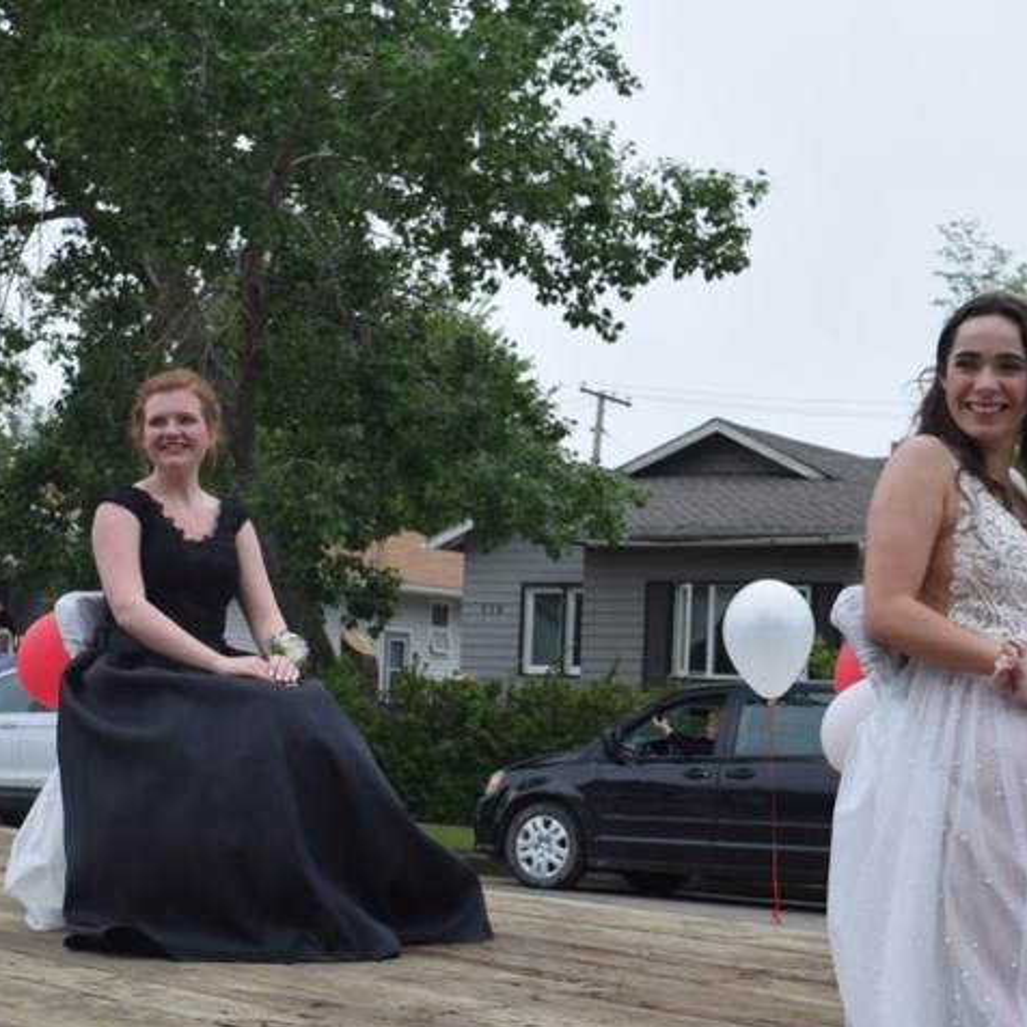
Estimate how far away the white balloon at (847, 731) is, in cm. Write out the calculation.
Opposite edges: (869, 680), (830, 765)
Actual size ≈ 28.0 cm
Apparent size = √((869 − 830)² + (765 − 680)²) = 94 px
Focal length ≈ 2070 px
Distance from the camera = focal length × actual size / apparent size = 2070 × 28.0 / 94 = 616.6 cm
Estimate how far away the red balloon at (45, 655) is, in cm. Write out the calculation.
Opposite edges: (52, 612), (31, 700)
Actual size ≈ 30.8 cm
Apparent size = √((52 − 31)² + (700 − 612)²) = 90 px
Distance from the camera = focal length × actual size / apparent size = 2070 × 30.8 / 90 = 708.4 cm
